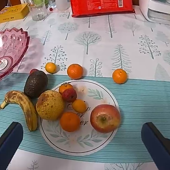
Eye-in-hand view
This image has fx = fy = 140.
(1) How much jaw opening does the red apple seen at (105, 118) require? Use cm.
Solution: 6.5 cm
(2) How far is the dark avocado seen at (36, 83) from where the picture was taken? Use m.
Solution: 0.350 m
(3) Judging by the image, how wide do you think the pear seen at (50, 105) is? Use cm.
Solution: 6.6 cm
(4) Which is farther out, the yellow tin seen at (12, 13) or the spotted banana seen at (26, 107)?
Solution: the yellow tin
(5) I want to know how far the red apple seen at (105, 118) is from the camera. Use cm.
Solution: 28.3 cm
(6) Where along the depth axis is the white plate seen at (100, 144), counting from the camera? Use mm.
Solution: 300 mm
